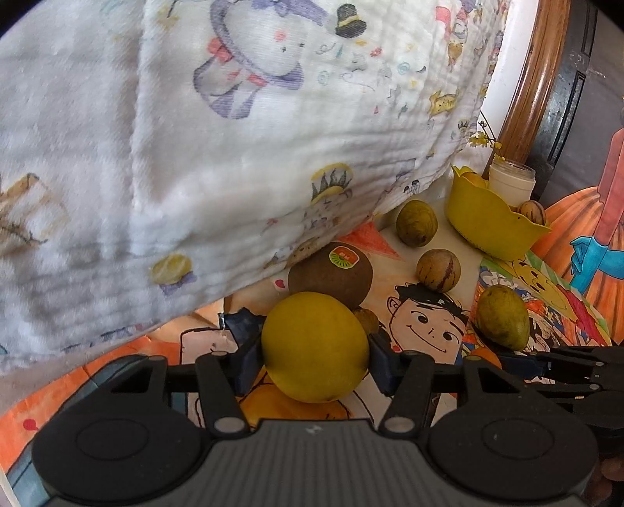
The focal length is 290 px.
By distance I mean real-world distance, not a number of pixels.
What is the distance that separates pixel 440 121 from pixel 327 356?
0.658 feet

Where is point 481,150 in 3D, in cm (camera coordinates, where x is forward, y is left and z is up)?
(47.4, -33.5, 24.0)

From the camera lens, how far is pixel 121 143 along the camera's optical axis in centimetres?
5.2

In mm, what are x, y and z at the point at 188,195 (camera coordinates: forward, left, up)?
(75, 36, 22)

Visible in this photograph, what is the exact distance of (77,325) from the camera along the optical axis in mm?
68

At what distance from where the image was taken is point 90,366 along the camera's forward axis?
10.8 cm

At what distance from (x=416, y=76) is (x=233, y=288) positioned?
0.147 m

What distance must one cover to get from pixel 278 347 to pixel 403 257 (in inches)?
9.12

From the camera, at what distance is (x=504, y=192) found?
0.369m

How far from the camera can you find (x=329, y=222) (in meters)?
0.163

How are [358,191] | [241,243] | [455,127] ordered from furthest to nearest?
[455,127] > [358,191] > [241,243]

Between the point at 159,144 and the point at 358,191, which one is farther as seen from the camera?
the point at 358,191

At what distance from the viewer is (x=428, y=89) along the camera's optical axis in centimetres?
14.5

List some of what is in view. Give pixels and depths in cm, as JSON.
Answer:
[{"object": "yellow fruit", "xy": [315, 347], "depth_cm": 11.9}]

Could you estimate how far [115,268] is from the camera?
6.9 cm

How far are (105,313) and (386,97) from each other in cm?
14.9

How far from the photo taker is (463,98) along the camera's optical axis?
27.9cm

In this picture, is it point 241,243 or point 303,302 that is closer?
point 241,243
